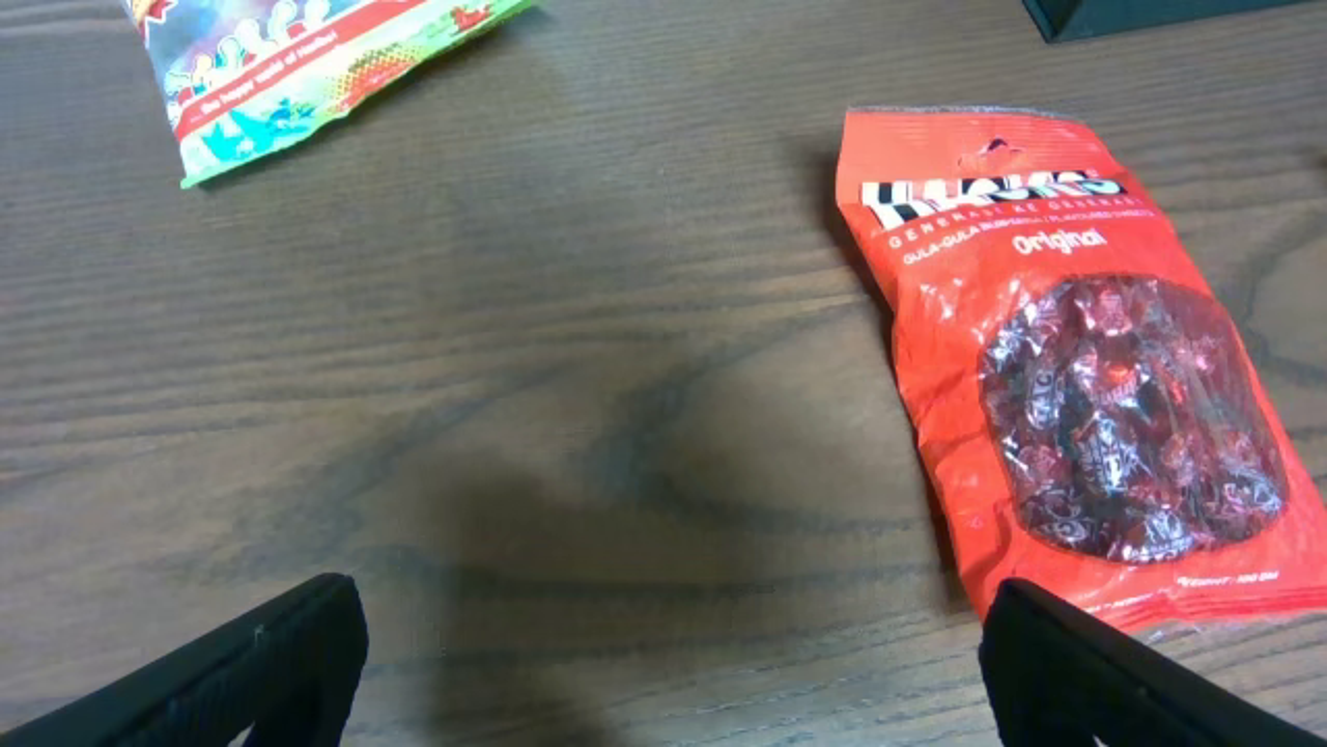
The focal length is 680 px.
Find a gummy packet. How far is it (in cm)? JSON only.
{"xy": [1122, 480], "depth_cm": 17.2}
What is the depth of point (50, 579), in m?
0.186
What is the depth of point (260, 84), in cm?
23.1
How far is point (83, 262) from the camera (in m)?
0.224
